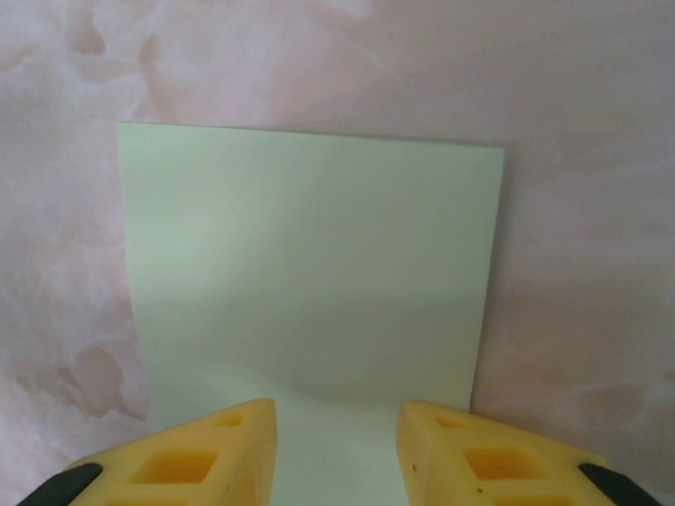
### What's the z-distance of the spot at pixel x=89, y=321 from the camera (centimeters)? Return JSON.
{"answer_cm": 14}

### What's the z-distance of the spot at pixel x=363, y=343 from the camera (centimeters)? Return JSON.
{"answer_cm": 9}

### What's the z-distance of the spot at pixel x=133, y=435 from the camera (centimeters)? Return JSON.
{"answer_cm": 14}

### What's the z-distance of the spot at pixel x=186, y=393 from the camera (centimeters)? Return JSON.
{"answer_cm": 12}

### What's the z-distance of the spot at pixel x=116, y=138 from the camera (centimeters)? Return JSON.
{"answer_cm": 11}

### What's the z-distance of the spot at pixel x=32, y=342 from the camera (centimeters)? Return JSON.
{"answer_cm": 16}

